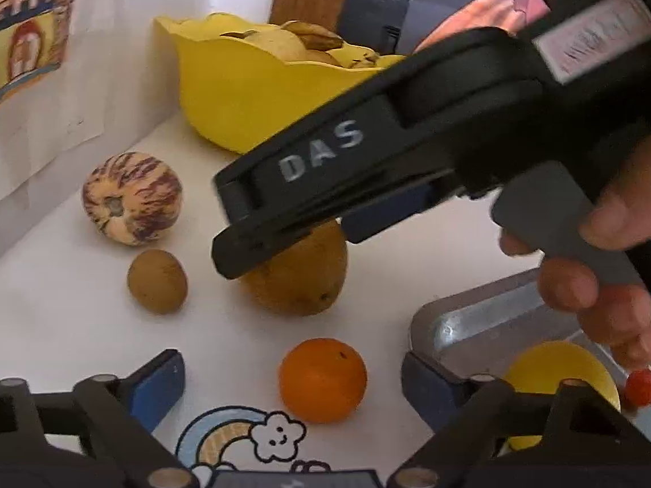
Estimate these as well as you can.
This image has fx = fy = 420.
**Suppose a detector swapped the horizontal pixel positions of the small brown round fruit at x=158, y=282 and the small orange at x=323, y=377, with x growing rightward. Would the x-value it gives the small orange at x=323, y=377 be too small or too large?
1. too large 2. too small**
2

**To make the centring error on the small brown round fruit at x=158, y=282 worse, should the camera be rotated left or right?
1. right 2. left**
1

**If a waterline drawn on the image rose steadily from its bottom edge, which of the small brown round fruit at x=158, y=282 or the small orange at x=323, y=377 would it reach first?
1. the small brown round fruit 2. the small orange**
2

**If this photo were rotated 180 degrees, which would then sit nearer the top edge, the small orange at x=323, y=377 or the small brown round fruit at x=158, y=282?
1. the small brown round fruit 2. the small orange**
2

